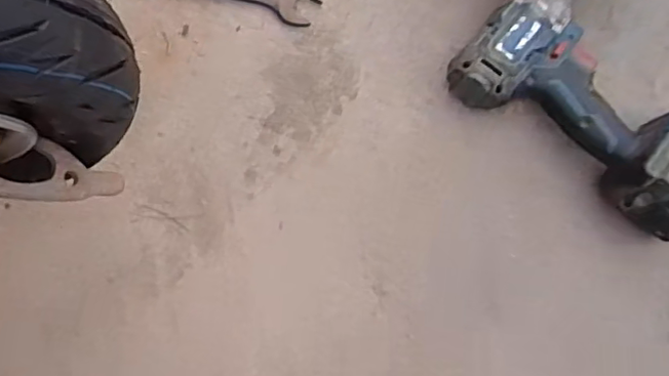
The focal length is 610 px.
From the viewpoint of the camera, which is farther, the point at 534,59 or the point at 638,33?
the point at 638,33

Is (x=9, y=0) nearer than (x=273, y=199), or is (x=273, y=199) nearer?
(x=9, y=0)

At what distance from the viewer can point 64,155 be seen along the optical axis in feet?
1.31

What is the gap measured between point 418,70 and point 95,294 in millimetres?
358

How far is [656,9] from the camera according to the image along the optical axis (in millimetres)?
596

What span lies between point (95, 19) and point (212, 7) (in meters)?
0.30

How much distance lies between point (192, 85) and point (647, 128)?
0.39 metres

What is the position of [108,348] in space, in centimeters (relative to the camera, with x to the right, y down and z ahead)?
(-19.9, 14.2, 52.1)

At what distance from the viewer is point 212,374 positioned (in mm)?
539

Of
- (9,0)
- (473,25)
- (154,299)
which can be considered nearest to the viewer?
(9,0)

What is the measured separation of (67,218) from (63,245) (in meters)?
0.02

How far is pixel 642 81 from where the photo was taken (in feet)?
2.01

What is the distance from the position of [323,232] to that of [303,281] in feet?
0.16

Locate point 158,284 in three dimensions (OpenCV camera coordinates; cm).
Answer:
(-15.7, 8.6, 53.2)

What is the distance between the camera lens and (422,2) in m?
0.59

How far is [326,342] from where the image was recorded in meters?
0.56

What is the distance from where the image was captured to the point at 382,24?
1.916 ft

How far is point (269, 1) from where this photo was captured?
565 millimetres

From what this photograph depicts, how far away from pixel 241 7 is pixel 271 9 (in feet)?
0.09

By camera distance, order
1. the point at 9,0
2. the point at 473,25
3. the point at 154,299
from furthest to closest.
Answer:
the point at 473,25, the point at 154,299, the point at 9,0

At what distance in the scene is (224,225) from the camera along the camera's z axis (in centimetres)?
54.9

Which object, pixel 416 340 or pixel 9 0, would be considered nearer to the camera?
pixel 9 0

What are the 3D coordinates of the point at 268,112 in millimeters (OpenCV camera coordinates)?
(-62, -70, 564)
